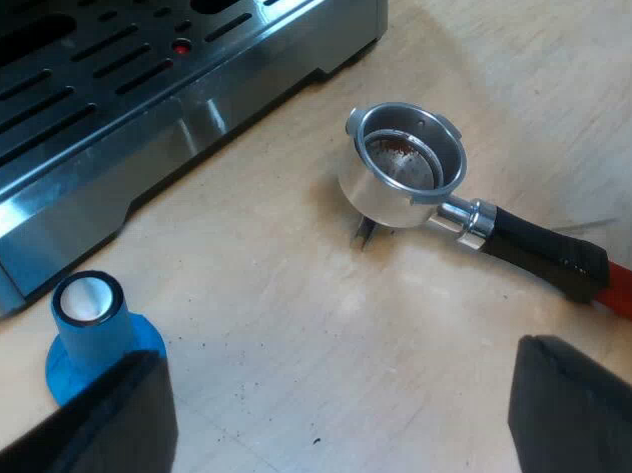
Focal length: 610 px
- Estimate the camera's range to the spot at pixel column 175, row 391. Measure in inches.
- ~11 in
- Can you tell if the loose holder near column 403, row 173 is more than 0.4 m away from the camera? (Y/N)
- N
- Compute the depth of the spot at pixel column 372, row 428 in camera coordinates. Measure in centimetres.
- ~28 cm
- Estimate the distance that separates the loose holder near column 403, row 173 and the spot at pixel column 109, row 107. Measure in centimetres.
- ~15 cm
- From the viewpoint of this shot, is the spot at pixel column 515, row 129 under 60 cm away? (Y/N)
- Y
